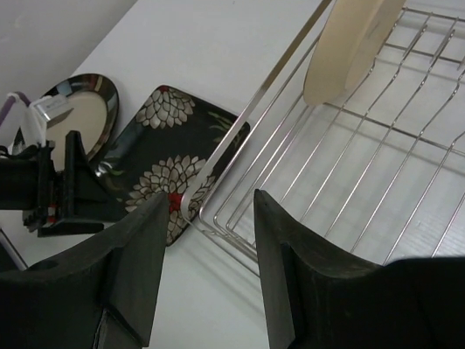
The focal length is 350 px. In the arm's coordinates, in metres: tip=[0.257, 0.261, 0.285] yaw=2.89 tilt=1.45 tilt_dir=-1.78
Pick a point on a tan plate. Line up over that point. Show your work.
Tan plate: pixel (362, 20)
Going straight down, the gripper lands at: (308, 299)
Gap right in the picture ≈ 0.096 m
Gap up in the picture ≈ 0.171 m
Picture right, in the arm's axes = (cos(yaw), sin(yaw)) = (cos(2.89), sin(2.89)) = (-0.969, 0.249)
Picture up, in the arm's axes = (-sin(yaw), cos(yaw)) = (-0.249, -0.969)
Move = gap right × picture right + gap up × picture up = 0.096 × (-0.969, 0.249) + 0.171 × (-0.249, -0.969) = (-0.136, -0.142) m
Target = tip + move = (0.257, 0.261) + (-0.136, -0.142) = (0.121, 0.119) m
Length of the move = √((-0.136)² + (-0.142)²) = 0.197 m
Lined up to begin with (within 0.02 m)? 0.197 ≥ 0.02, so no
